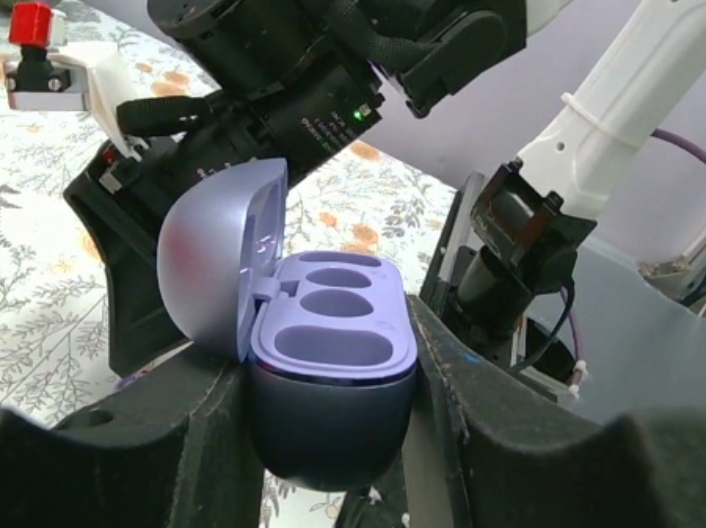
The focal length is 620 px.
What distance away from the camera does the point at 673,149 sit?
72.3 cm

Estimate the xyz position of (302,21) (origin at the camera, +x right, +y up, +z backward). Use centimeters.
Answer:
(-2.2, 10.4, -25.7)

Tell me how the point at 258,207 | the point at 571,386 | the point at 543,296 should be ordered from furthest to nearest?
the point at 543,296
the point at 571,386
the point at 258,207

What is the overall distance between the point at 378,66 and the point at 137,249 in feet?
0.472

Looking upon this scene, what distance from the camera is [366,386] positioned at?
9.0 centimetres

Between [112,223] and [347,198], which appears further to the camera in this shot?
[347,198]

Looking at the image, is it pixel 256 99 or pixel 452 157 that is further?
pixel 452 157

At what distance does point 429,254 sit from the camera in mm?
625

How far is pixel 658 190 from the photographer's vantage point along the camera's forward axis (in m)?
0.752

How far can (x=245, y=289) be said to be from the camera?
0.096 metres

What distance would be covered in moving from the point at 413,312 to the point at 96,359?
31.8cm

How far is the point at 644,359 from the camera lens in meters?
0.628

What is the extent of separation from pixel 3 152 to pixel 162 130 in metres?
0.298

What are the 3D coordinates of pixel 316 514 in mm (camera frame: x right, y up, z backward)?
(-22, -145, -365)

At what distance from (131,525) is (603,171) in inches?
17.65

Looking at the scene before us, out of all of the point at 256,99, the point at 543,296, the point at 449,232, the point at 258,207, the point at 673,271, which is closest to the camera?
the point at 258,207

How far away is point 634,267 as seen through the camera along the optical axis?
30.78 inches

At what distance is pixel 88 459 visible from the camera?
0.044m

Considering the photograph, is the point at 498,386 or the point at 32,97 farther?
the point at 32,97

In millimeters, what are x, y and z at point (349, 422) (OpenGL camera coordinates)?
(-1, -23, -91)

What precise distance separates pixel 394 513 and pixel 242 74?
278 mm

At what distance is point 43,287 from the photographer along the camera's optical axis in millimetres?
412

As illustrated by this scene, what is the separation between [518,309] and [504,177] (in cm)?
11.9
